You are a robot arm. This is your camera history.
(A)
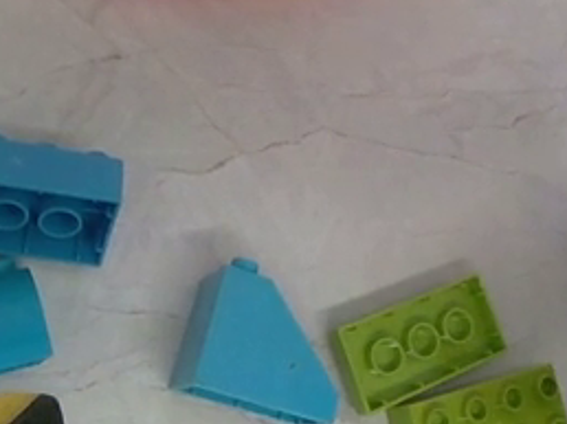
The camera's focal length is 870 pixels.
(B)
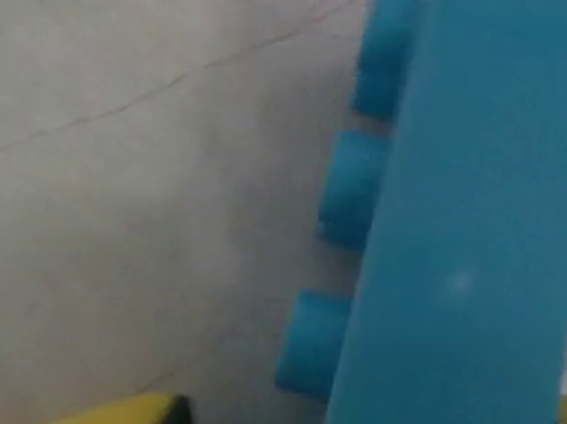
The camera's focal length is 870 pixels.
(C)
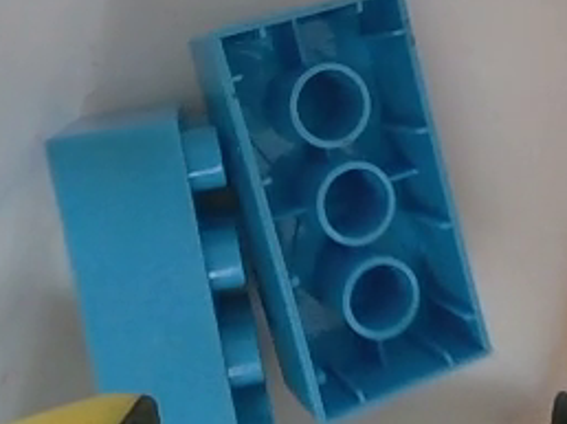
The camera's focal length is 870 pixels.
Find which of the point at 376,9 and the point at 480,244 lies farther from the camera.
The point at 480,244.
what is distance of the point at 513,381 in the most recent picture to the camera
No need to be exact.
~0.17 m.
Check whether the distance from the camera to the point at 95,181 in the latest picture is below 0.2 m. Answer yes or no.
Yes.
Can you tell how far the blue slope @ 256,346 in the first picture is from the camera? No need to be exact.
~0.28 m.
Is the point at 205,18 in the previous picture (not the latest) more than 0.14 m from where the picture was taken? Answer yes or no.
No.
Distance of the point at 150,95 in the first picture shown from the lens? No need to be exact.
~0.32 m.
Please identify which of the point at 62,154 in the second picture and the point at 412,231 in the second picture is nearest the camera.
The point at 412,231 in the second picture.
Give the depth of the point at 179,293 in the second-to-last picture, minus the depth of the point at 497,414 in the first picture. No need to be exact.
-0.21 m.
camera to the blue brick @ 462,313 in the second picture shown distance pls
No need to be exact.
~0.07 m.
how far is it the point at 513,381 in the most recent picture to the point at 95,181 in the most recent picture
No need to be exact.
~0.09 m.
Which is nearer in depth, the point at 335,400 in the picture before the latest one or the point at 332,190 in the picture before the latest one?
The point at 335,400 in the picture before the latest one.
